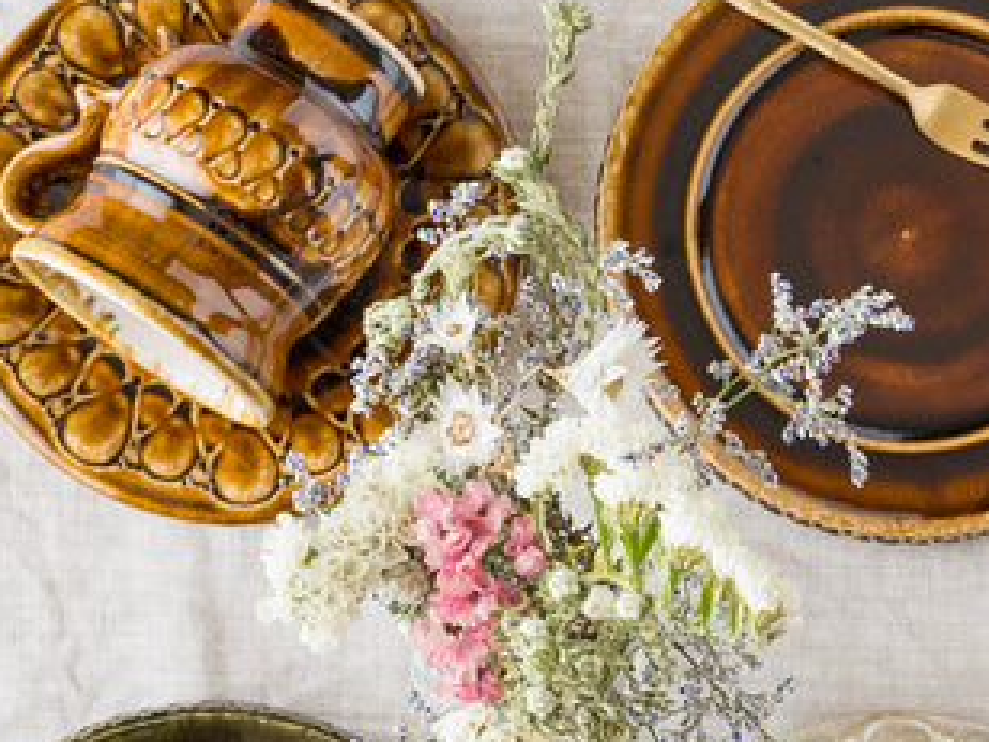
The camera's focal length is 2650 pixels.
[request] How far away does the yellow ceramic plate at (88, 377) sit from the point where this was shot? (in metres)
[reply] 0.81 m
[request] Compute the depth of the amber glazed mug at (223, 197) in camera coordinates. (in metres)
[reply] 0.76 m
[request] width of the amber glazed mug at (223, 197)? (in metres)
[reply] 0.10 m
